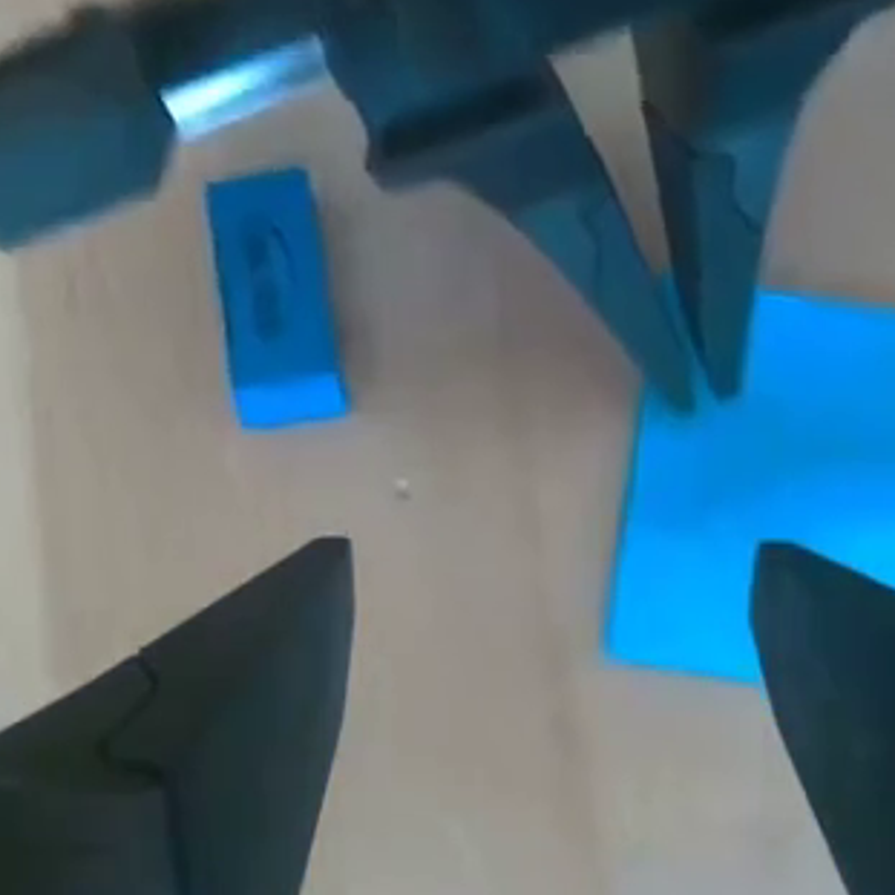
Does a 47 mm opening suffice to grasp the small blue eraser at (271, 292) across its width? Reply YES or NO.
YES.
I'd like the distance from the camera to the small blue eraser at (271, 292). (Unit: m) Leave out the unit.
0.177
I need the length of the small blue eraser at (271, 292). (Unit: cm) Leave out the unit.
5.0
